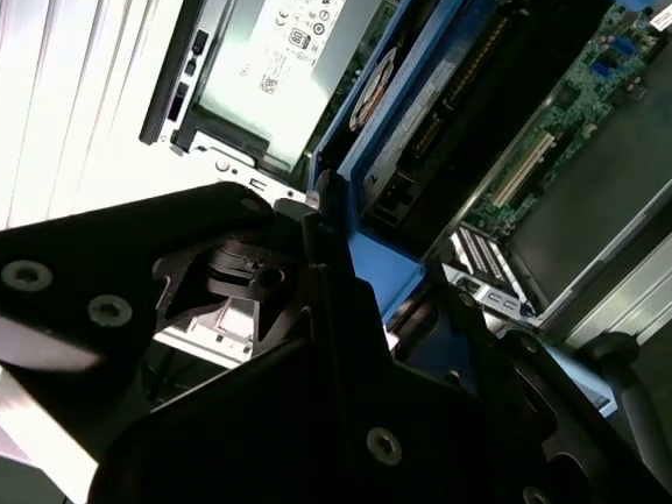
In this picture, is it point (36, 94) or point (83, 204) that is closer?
point (36, 94)

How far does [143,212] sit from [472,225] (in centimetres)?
44.7

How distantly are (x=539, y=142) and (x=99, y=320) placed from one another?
18.05 inches

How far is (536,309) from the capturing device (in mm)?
406

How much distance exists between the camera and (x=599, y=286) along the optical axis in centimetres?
35.3

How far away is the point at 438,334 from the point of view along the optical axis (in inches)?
4.67

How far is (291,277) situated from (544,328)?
0.326m

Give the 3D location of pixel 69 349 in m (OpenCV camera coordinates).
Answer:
(-0.037, 0.013, 0.063)

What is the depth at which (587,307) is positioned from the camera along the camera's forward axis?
1.190 ft

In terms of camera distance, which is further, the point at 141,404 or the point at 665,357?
the point at 665,357

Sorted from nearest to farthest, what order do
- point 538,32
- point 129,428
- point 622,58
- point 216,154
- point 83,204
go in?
point 129,428 → point 538,32 → point 216,154 → point 622,58 → point 83,204

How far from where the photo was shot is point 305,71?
0.957ft

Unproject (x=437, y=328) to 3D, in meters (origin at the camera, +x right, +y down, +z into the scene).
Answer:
(0.027, 0.020, 0.121)

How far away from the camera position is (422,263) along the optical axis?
13.7 centimetres

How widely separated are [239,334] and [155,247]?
532 millimetres

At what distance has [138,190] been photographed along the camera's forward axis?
1.665ft

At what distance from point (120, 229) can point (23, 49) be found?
47.6cm

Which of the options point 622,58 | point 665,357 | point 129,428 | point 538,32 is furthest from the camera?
point 665,357

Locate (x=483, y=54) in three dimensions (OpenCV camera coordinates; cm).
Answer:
(3.8, -5.1, 11.9)

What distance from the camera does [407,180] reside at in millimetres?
134

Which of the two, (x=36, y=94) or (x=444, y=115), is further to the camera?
(x=36, y=94)

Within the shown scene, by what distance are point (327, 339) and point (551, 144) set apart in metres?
0.437

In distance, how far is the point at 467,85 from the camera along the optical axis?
0.401 ft
